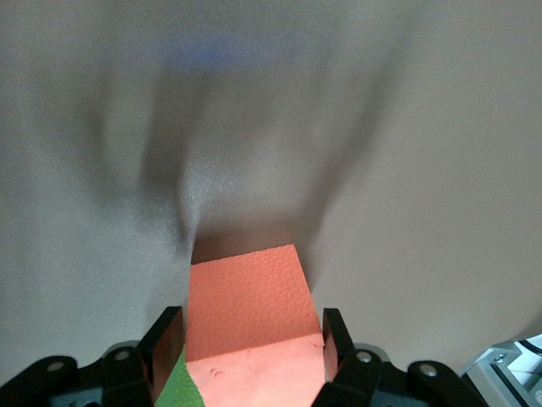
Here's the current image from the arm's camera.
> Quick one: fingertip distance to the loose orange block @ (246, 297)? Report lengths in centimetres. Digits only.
2.5
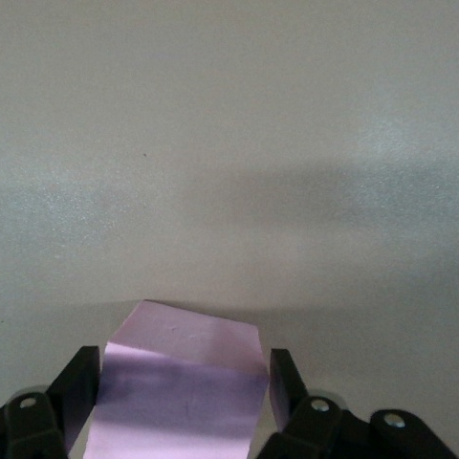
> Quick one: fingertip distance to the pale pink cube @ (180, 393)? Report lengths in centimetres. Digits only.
1.8
